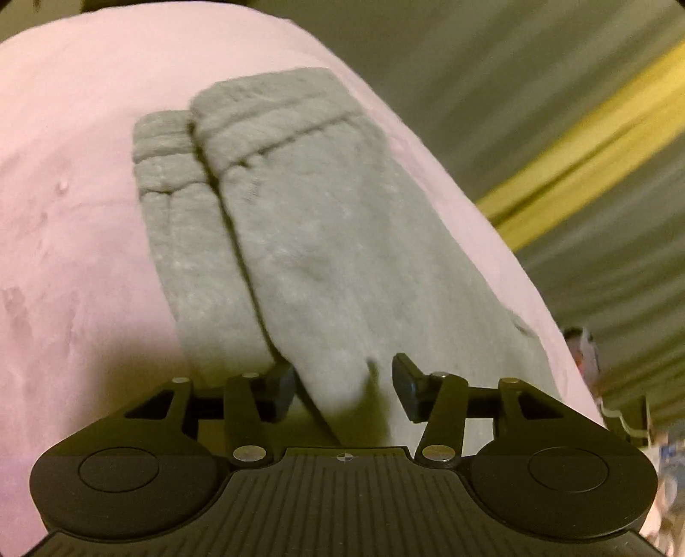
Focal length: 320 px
How much extra depth does pixel <535, 55> have over pixel <127, 274>, in mm?
563
Range to pixel <229, 179>, in mm?
148
How far is it from pixel <229, 179> over to pixel <535, 55>, in mm?
1094
ok so pixel <489, 113> and pixel <571, 287>, which one is further away from the camera in this shot
pixel <571, 287>
how far apart pixel <571, 287> and pixel <475, 482>
(in mm)
1423
Which one's nearer, pixel <523, 175> or pixel <475, 482>?
pixel <475, 482>
